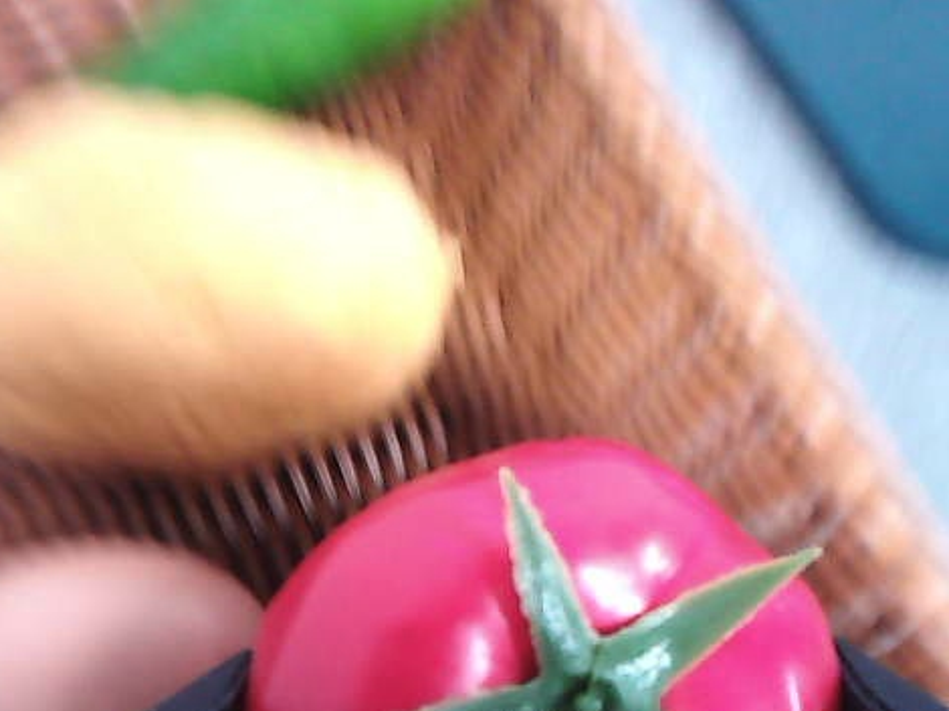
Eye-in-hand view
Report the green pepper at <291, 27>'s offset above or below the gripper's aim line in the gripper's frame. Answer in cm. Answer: Move 8.6 cm up.
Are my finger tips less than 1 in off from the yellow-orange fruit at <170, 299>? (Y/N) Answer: N
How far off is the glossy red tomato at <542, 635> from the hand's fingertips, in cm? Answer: 1.7 cm, roughly.
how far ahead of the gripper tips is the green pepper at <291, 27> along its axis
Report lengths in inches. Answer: Approximately 3.8 in.
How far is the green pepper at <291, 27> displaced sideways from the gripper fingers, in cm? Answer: Around 5.2 cm left.
